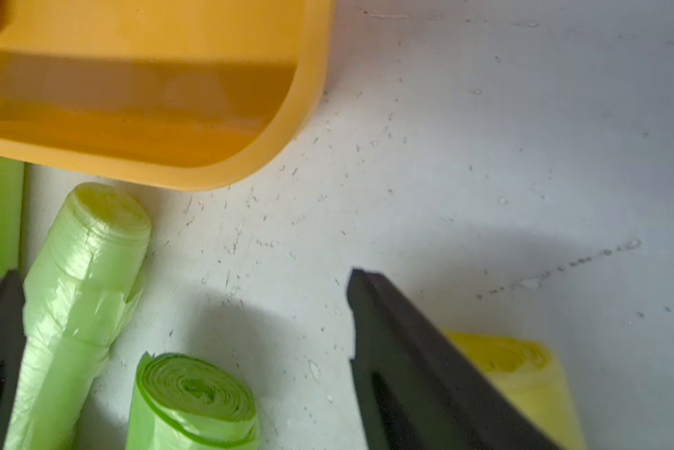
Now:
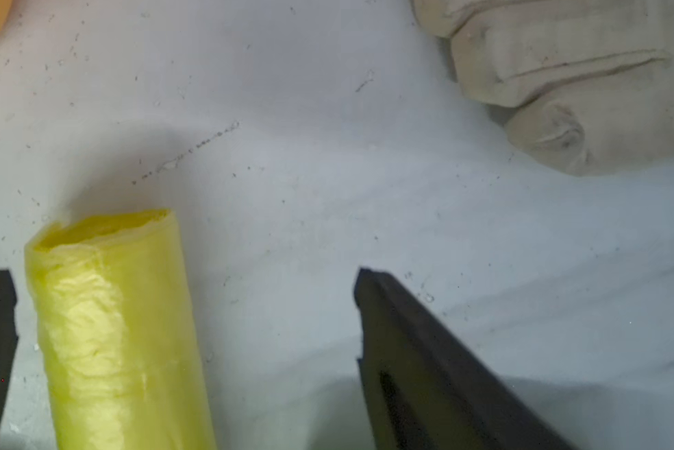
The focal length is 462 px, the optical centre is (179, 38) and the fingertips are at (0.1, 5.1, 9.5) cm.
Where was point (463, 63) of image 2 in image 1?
out of view
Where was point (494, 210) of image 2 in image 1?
out of view
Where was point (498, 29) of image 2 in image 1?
out of view
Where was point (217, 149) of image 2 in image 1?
[606, 272]
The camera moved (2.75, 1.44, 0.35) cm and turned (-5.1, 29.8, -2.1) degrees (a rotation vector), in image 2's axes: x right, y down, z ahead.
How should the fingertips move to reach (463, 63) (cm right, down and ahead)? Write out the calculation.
In image 1: out of view, so can't triangulate
Estimated depth ≈ 20.8 cm
Right of the camera = (x − centre x) × depth ÷ focal length = (463 − 179) × 20.8 ÷ 462 = 12.8 cm
Down from the camera = (y − centre y) × depth ÷ focal length = (63 − 38) × 20.8 ÷ 462 = 1.1 cm
From the fingertips = (right, down, depth) − fingertips = (12.8, 1.1, 20.8) − (0.1, 5.1, 9.5) = (12.7, -4.0, 11.3) cm
Would the fingertips close on that exact spot? no
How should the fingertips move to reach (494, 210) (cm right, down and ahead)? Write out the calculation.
In image 1: out of view, so can't triangulate
Estimated depth ≈ 21.5 cm
Right of the camera ≈ 14.7 cm
Down from the camera ≈ 7.5 cm
From the fingertips = (right, down, depth) − fingertips = (14.7, 7.5, 21.5) − (0.1, 5.1, 9.5) = (14.6, 2.4, 12.0) cm
Would the fingertips close on that exact spot? no
